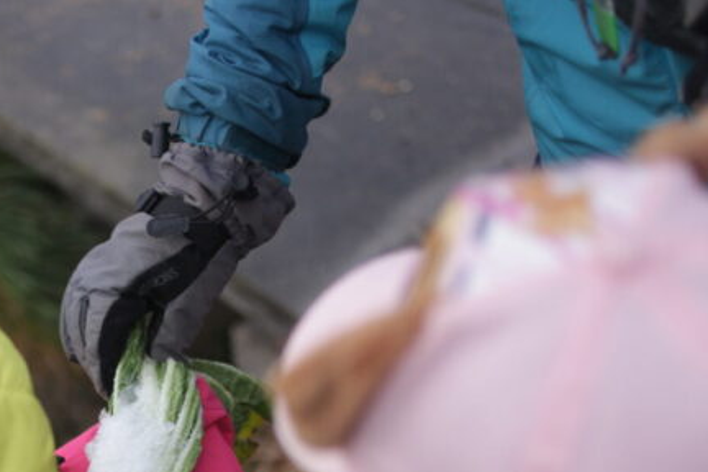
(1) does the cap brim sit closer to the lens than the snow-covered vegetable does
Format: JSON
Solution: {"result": true}
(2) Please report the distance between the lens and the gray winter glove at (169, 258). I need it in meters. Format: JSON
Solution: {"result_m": 1.50}
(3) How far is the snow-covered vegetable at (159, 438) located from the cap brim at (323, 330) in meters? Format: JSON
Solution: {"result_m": 0.40}
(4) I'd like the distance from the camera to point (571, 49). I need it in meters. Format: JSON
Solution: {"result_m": 1.34}
